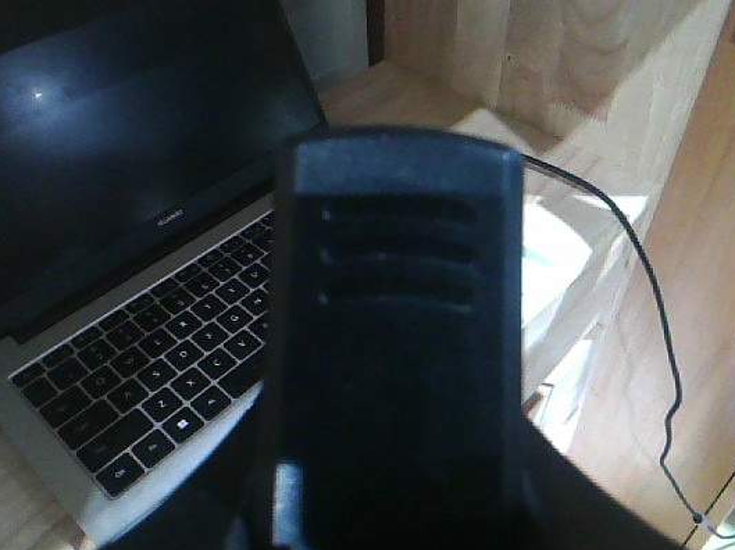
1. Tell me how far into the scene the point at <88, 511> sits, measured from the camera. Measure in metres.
0.349 m
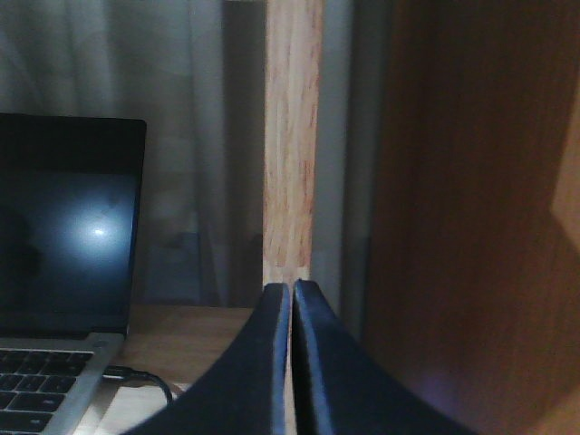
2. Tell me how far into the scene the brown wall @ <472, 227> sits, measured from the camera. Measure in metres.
0.399 m
